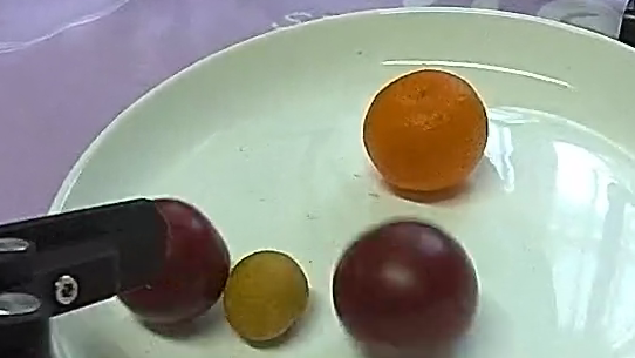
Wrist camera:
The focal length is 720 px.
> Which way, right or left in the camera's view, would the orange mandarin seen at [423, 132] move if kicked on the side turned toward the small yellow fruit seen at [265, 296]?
right
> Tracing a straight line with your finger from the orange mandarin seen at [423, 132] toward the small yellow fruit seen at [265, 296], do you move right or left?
left
